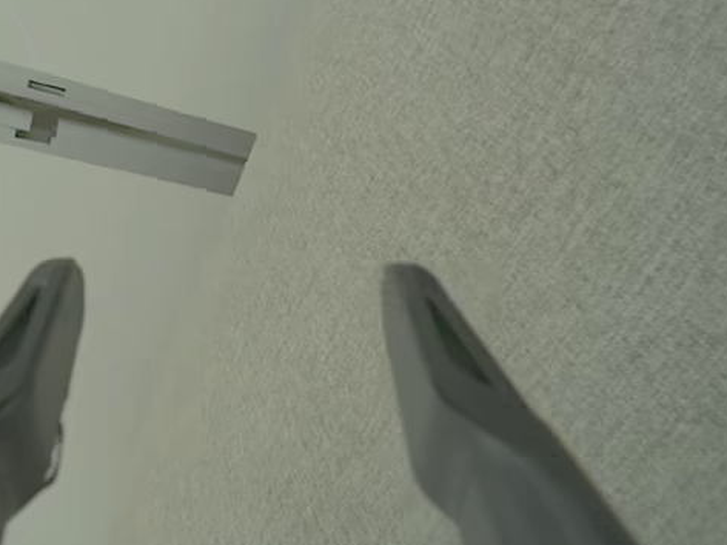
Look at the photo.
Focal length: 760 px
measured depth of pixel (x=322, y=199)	32.1 centimetres
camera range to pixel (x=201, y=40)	70.9 centimetres
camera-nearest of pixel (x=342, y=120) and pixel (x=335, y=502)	Pixel (x=335, y=502)
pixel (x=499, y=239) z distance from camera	21.9 centimetres
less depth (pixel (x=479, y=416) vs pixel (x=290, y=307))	Pixel (x=479, y=416)
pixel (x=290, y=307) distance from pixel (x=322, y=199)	4.8 centimetres
